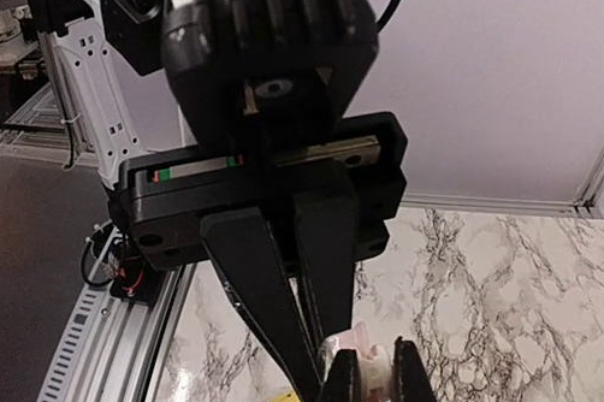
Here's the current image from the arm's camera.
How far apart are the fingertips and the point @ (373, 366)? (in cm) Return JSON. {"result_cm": 0.3}
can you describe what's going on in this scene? a black robot gripper hangs down over a white surface with dark marble veins. near the bottom, a pale pinkish translucent object sits by the gripper tips, with two more dark fingers at the edge of the view. there's a metal frame on the left and a plain pale wall behind.
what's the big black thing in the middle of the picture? a robot gripper
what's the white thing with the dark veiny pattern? it's a marble-look work surface.
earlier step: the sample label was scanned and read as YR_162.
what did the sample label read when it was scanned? the sample label read YR_162.
